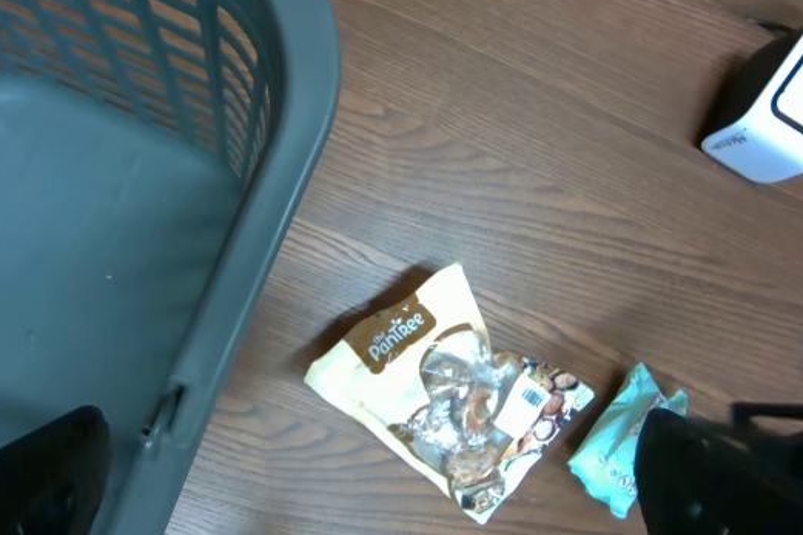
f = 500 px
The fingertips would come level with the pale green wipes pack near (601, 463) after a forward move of 24 cm.
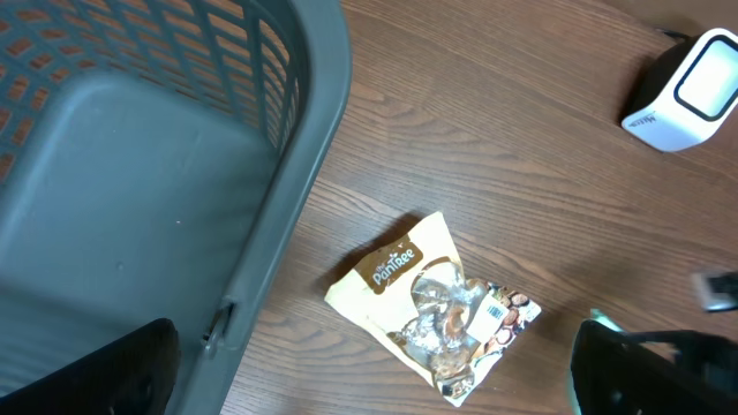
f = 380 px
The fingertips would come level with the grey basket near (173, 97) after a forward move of 33 cm.
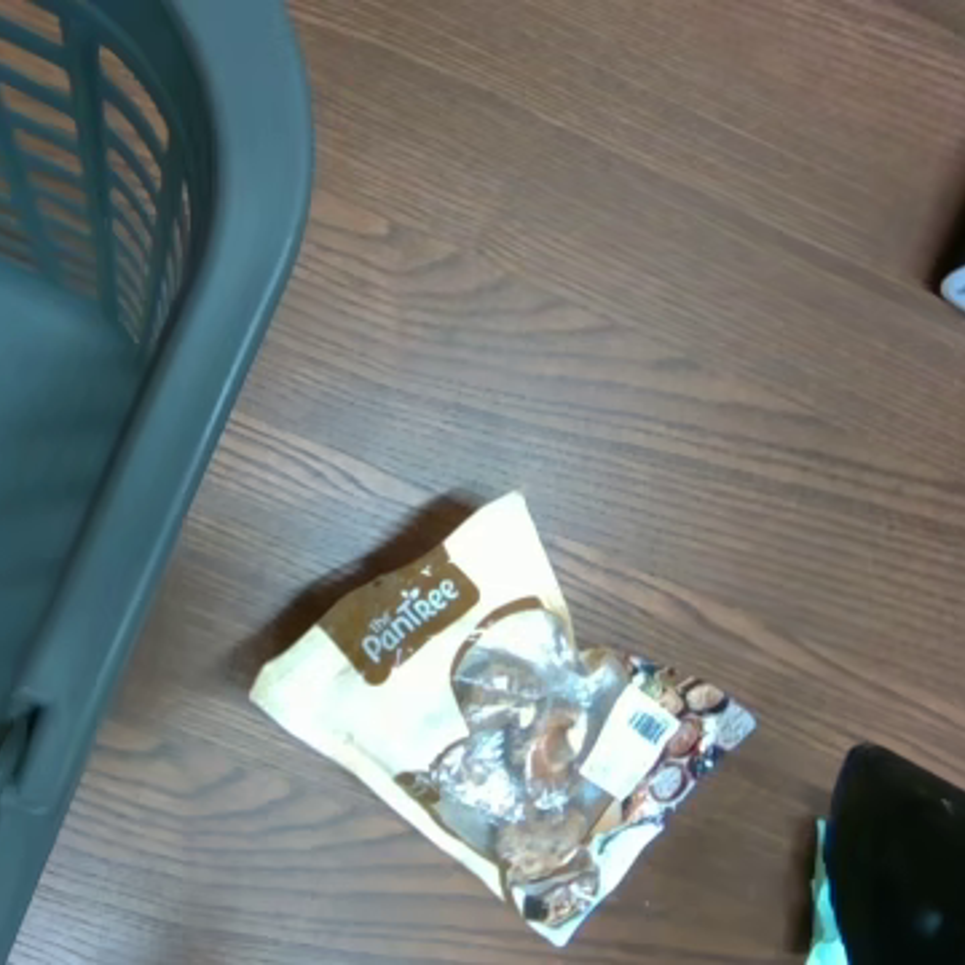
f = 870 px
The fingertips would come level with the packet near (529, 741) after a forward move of 25 cm.
